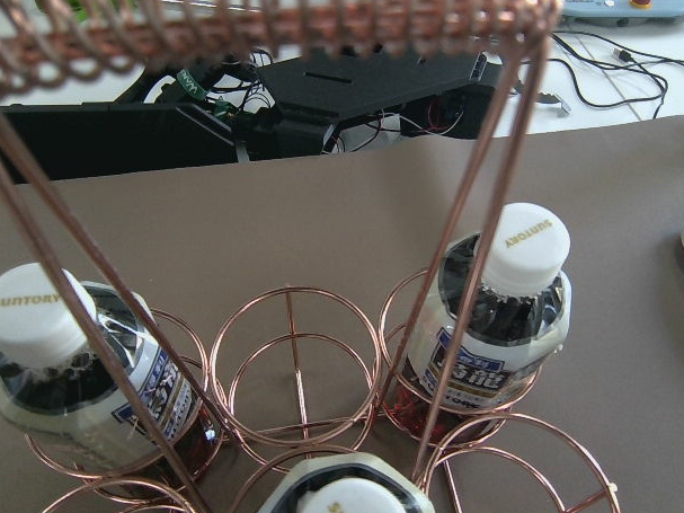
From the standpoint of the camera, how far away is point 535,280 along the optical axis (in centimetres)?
18.4

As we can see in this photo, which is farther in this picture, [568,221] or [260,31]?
[568,221]

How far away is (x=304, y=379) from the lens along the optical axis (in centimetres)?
37.7

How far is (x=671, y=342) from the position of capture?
0.400 meters

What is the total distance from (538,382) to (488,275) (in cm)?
22.5

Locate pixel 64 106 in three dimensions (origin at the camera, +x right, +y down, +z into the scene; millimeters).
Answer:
(-254, -138, 484)

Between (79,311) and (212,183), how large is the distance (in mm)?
394

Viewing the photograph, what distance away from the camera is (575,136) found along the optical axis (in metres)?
0.539

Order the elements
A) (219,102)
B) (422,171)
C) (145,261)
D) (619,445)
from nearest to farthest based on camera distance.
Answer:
1. (619,445)
2. (145,261)
3. (422,171)
4. (219,102)

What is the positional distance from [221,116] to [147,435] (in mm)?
511

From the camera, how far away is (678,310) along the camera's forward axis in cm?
41.7

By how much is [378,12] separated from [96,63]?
41 millimetres

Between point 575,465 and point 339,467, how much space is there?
25.8cm

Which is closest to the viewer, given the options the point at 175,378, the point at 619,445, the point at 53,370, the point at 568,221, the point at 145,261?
the point at 53,370

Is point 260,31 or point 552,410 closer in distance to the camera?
point 260,31

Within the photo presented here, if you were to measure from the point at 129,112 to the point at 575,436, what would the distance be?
0.454 meters

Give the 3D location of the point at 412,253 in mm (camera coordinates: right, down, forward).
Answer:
(60, -3, 446)

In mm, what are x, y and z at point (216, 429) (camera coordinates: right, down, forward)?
(-77, 106, 323)

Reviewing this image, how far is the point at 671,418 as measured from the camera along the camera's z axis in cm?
36.4

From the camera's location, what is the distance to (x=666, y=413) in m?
0.366

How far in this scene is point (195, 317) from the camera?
0.406 metres

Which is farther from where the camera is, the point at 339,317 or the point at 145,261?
the point at 145,261

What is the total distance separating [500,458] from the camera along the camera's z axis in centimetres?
34.6
